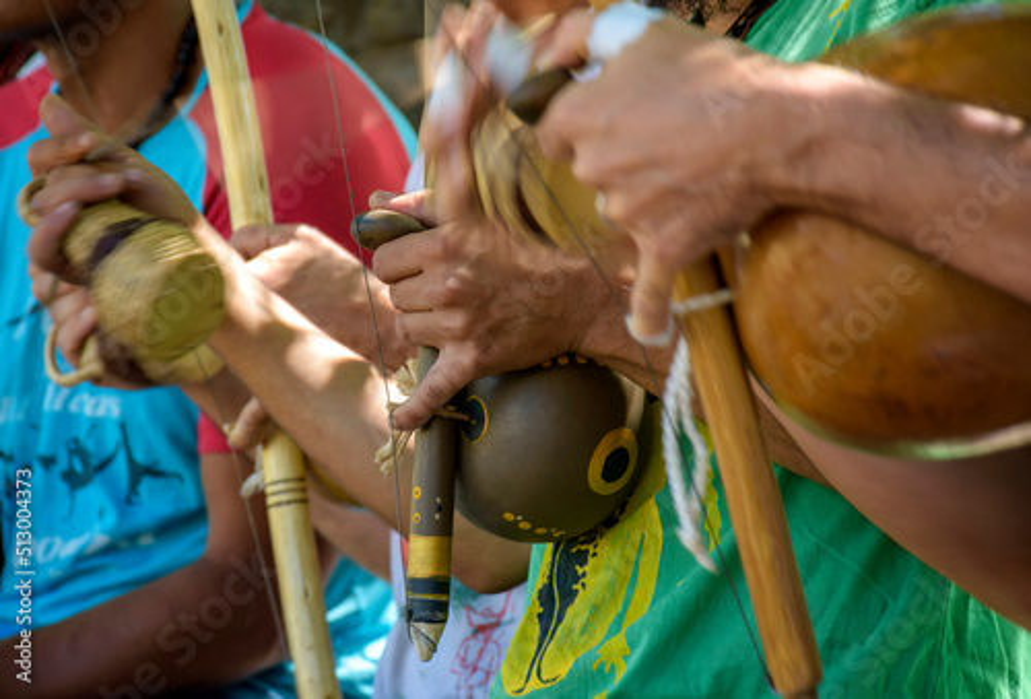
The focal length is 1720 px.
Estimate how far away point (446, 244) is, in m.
1.101
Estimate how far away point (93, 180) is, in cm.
129.7
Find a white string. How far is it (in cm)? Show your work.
Position in the image: (677, 456)
Edges: (681, 337), (702, 566)
Span in the image = sqrt((702 - 681)**2 + (566 - 337)**2) = 230 px
Actual span ~ 11.5 cm
Depth = focal length * actual span / span in the image = 1720 * 11.5 / 230 = 86.0 cm
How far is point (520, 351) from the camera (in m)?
1.101
